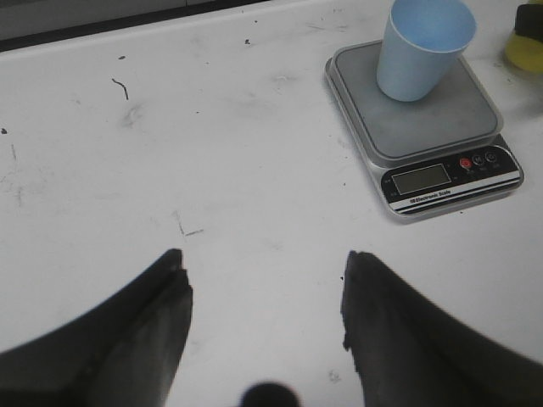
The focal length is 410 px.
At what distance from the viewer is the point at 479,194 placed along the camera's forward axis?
0.401m

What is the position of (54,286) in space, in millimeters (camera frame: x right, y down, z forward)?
(-189, 88, 364)

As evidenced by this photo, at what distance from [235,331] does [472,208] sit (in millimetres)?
257

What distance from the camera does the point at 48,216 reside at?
392 millimetres

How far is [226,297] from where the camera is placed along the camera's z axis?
14.42 inches

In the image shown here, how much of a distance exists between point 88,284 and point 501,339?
35.9 centimetres

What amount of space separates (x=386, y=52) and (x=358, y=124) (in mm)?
72

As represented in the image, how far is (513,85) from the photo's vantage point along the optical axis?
489 millimetres

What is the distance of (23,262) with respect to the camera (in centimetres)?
37.2

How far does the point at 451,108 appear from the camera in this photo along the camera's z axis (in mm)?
423

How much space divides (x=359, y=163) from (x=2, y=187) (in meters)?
0.352

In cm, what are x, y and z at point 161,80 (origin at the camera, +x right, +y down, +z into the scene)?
(-12.5, -11.8, 47.1)

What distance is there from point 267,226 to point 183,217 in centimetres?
8.1

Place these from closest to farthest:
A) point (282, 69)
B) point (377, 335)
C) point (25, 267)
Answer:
point (377, 335)
point (25, 267)
point (282, 69)

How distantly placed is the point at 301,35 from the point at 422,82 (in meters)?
0.184

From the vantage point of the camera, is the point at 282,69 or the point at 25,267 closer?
the point at 25,267

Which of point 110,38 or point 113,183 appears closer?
point 113,183

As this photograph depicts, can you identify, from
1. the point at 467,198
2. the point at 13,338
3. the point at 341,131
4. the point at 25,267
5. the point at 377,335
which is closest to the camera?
the point at 377,335

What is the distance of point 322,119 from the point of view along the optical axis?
0.455m

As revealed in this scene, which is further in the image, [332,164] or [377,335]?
[332,164]

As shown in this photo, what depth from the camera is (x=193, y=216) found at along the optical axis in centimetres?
39.8

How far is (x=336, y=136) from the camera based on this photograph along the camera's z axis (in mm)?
446

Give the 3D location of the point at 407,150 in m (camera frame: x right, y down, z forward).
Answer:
(0.130, -0.033, 0.400)
